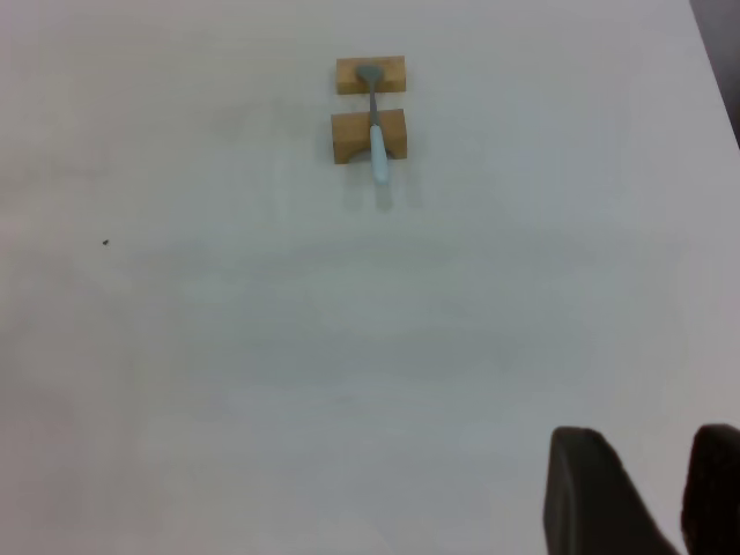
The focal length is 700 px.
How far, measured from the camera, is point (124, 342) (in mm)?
503

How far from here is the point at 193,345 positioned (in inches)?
19.73

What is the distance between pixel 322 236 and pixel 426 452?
0.18 meters

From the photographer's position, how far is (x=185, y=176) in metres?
0.57

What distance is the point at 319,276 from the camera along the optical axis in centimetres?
52.7

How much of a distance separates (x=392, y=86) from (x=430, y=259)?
16.7cm

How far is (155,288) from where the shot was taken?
0.52m

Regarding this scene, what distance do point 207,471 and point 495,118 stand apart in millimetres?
365

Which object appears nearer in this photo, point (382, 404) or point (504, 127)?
point (382, 404)

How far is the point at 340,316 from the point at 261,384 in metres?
0.07

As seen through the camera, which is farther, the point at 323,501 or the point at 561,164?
the point at 561,164

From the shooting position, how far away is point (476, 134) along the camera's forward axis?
1.937ft

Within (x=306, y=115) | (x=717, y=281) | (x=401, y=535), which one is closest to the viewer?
(x=401, y=535)

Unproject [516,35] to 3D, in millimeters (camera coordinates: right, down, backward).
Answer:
(137, -226, -645)

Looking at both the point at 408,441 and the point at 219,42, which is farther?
the point at 219,42

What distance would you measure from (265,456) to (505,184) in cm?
28.2

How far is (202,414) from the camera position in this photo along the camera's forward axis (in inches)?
18.76

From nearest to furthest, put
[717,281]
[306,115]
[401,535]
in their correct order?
[401,535]
[717,281]
[306,115]

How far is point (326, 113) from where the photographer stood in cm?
60.3

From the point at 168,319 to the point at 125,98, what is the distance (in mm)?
223

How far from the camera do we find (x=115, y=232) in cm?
54.8

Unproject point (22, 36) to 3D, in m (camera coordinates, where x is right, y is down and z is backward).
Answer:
(-0.315, -0.228, -0.652)

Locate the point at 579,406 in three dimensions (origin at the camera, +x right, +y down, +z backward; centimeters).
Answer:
(14.4, 8.3, -47.6)
